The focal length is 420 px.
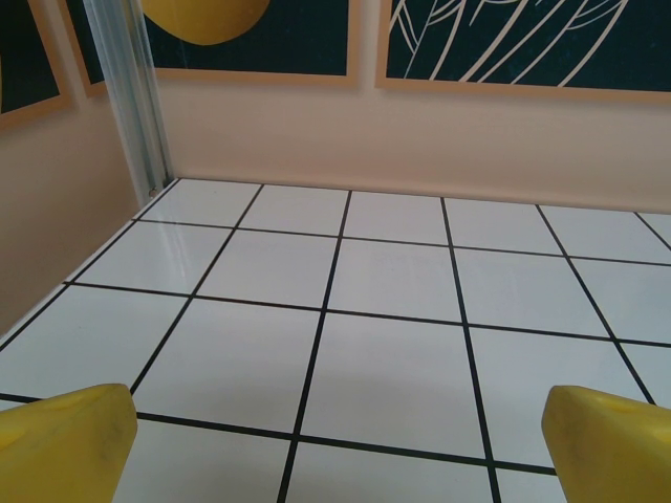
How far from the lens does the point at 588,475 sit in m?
0.080

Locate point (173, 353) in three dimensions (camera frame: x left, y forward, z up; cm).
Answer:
(10.2, 26.3, -6.4)

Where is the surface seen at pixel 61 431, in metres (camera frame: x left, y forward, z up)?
(0.047, 0.071, -0.031)

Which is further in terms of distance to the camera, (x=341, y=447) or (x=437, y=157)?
(x=437, y=157)

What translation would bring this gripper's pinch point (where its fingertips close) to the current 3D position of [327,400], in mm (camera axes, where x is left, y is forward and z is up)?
(5, 142, -49)

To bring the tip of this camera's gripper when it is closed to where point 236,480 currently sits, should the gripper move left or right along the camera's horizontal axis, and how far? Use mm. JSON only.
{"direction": "left", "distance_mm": 48}

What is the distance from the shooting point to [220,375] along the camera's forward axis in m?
0.249

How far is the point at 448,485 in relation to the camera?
0.645 feet

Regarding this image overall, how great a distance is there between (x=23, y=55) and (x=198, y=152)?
19.8 centimetres

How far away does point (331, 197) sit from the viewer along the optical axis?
449 millimetres

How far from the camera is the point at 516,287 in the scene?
1.063 ft

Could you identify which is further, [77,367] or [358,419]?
[77,367]

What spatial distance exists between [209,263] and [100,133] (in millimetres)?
216

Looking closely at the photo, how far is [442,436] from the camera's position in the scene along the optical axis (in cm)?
21.8

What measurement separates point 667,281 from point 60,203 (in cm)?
53.2

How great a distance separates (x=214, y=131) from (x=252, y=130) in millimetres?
47

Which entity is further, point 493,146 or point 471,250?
point 493,146

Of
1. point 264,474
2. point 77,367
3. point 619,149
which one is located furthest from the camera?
point 619,149

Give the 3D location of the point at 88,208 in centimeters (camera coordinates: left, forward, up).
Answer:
(24.9, 41.9, 4.7)

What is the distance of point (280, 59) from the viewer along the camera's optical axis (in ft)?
1.445

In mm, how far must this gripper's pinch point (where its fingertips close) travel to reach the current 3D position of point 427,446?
144

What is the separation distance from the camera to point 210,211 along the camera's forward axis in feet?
1.379

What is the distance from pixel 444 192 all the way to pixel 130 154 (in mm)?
372

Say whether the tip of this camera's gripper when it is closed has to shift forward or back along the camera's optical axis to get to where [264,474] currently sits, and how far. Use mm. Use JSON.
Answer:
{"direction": "forward", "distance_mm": 107}

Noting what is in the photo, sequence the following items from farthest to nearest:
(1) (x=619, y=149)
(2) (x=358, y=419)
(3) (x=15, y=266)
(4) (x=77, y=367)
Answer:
(1) (x=619, y=149)
(3) (x=15, y=266)
(4) (x=77, y=367)
(2) (x=358, y=419)

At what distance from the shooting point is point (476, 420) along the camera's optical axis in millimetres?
226

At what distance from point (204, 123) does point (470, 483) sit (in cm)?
45.1
